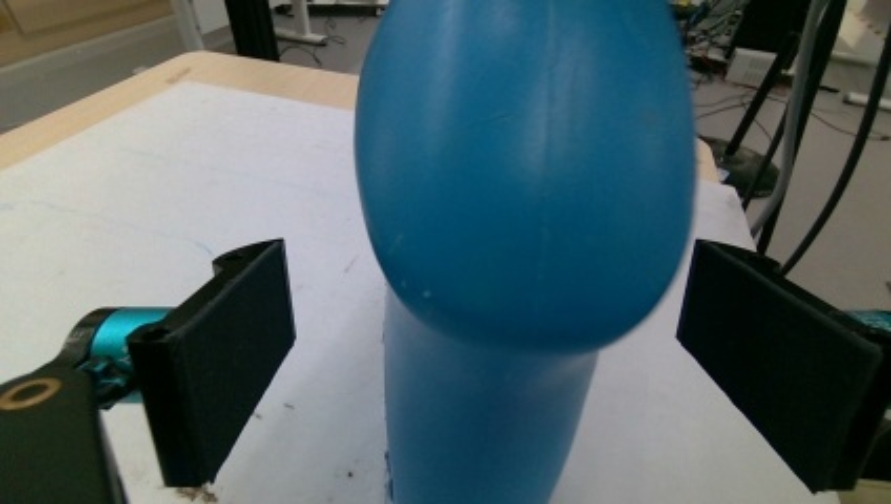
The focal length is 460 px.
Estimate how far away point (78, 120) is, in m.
0.396
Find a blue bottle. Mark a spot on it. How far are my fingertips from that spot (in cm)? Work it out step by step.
Where the fingertips would meet: at (486, 278), depth ≈ 11.2 cm
Blue bottle: at (524, 120), depth ≈ 5.6 cm
Forward = object depth − fingertip depth = 5.6 − 11.2 = -5.6 cm
Right of the fingertips ≈ -0.1 cm
Down from the fingertips ≈ -2.3 cm
Distance = √(forward² + right² + down²) = √((-5.6)² + (-0.1)² + (-2.3)²) = 6.1 cm
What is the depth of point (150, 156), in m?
0.336
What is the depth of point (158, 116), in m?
0.382
